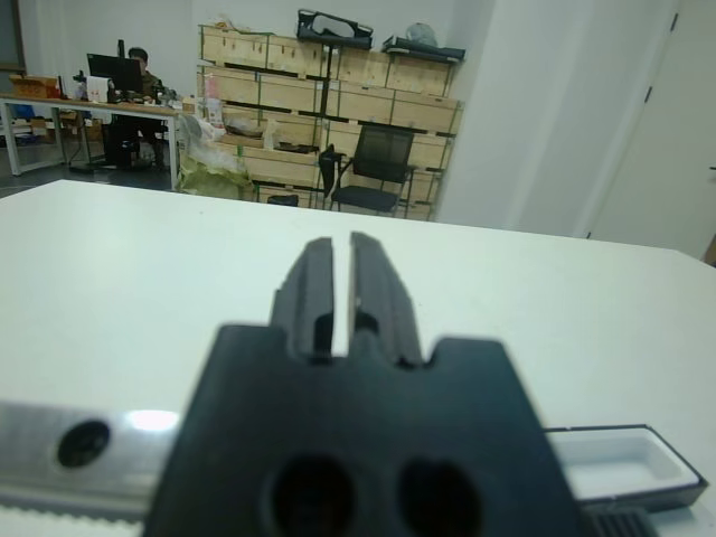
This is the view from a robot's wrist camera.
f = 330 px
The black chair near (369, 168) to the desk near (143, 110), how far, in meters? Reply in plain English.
distance from the black chair near (369, 168) to the desk near (143, 110) is roughly 1.83 metres
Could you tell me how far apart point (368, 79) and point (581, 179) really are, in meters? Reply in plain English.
Measured point to point, point (368, 79) and point (581, 179) are 1.83 metres apart.
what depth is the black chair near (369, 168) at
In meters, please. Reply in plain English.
Seen from the camera, the black chair near (369, 168) lies at a depth of 2.40 metres.
